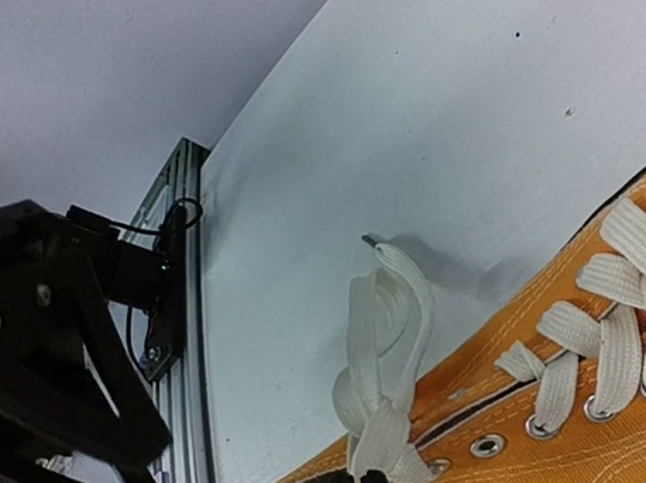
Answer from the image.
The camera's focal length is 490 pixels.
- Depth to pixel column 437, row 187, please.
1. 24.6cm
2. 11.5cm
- 1.
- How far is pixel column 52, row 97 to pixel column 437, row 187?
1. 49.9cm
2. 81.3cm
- 1.
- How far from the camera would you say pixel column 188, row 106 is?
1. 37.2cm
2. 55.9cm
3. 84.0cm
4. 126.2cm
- 2.
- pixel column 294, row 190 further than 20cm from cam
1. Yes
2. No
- 1.
